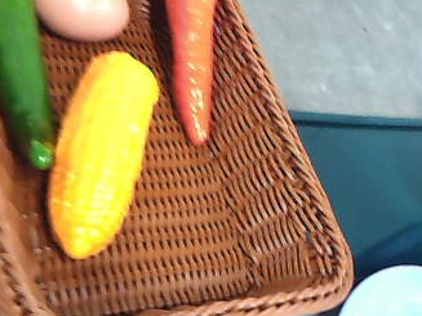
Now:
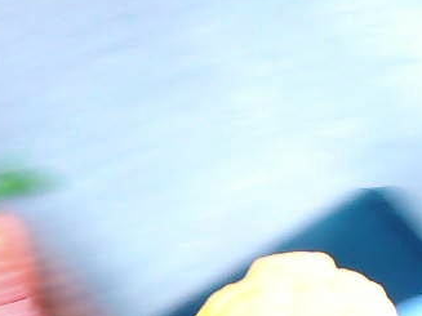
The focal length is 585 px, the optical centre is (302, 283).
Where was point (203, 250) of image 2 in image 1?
[314, 92]
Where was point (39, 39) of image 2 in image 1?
out of view
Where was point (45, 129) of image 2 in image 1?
out of view
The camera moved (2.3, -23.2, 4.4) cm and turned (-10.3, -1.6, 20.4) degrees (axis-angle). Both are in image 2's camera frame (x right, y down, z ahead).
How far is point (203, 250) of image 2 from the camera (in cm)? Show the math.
In image 1: (314, 92)
Lens distortion: small
Corrected for the turn = (314, 92) rotated by (10.3, 1.6, -20.4) degrees = (239, -25)
Shift in y = -25 - 250 = -275 px
Pixels from centre = -25 - 283 = -308 px
Depth = (focal length * move down - pixels from centre * move ahead) / shift = (585 * (-23.2) - (-308) * 4.4) / (-275) = (-13572 - (-1355.2)) / (-275) = -12216.8 / (-275) = 44.4 cm
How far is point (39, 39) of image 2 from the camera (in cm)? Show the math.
In image 1: out of view, so can't triangulate
Estimated depth ≈ 48.4 cm
